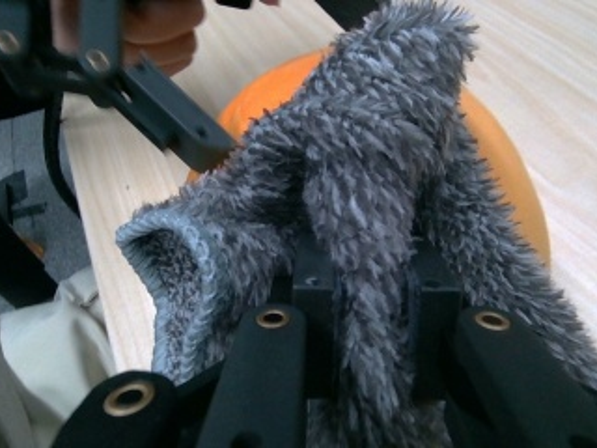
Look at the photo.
Question: How much is the distance from the spot at [243, 336] to the spot at [68, 247] in inches? Tell me briefly.
Answer: I get 50.8 inches.

Question: How much is the distance from the spot at [97, 320] to the spot at [510, 122] in inches? Tell me briefly.
Answer: I get 12.5 inches.

Question: How much is the distance from the spot at [142, 150] to the spot at [372, 290] in inches? Tell me briefly.
Answer: I get 9.4 inches.

Question: In this picture, how far from the camera is the spot at [372, 290] in inches? Tell me briefly.
Answer: Around 2.9 inches.

Question: What distance is the spot at [510, 122] from the camera at in inches? Tell me briefly.
Answer: Maybe 8.8 inches.

Question: Tell me how far into the scene the spot at [97, 320] sits, measured from the camera. Measure in inches. Tell me briefly.
Answer: Approximately 12.5 inches.

Question: Say the depth of the spot at [243, 336]. Measure in inches. Tell me briefly.
Answer: Maybe 2.5 inches.

Question: How much distance separates the camera from the spot at [68, 247] in inches? Tell me briefly.
Answer: Close to 46.5 inches.

